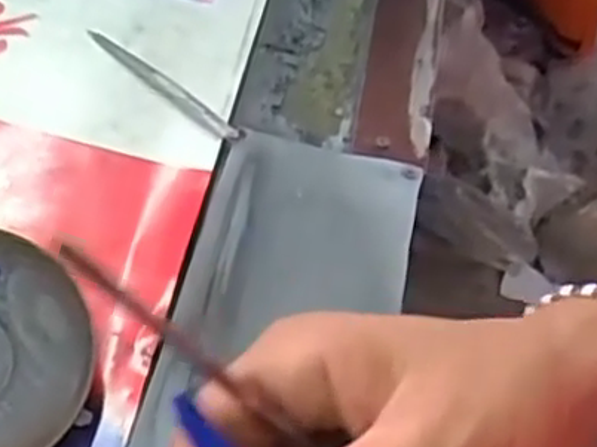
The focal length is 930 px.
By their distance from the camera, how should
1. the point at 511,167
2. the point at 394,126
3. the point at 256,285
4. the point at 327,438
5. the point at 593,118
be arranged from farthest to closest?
the point at 593,118 → the point at 511,167 → the point at 394,126 → the point at 256,285 → the point at 327,438

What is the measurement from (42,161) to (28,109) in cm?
3.2

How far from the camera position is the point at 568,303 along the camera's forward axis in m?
0.310

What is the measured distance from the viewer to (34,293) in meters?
0.382

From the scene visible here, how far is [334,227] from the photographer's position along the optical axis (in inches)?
17.28

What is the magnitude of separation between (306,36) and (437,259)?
0.773m

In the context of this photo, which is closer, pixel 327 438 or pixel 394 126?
pixel 327 438

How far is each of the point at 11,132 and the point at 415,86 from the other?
21.5cm

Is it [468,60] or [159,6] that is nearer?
[159,6]

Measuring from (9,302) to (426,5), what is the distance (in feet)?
1.007

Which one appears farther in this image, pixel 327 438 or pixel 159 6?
pixel 159 6

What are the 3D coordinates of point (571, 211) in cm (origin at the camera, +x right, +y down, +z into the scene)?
(35.5, -1.7, 131.3)

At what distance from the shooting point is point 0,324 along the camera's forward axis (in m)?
0.377

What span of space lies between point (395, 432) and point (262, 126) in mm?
264

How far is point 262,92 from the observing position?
19.25 inches

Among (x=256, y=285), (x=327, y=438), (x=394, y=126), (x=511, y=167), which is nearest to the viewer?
(x=327, y=438)

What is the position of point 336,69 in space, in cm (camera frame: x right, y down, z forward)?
(1.9, -8.3, 51.1)

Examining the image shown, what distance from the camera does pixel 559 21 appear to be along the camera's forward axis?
1.378 metres

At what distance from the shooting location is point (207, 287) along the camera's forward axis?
1.339 feet

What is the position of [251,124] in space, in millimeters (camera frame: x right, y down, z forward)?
(-24, -50, 470)

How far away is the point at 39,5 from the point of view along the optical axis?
49.9 cm

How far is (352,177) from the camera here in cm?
45.7

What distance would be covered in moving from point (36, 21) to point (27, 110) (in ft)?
0.219
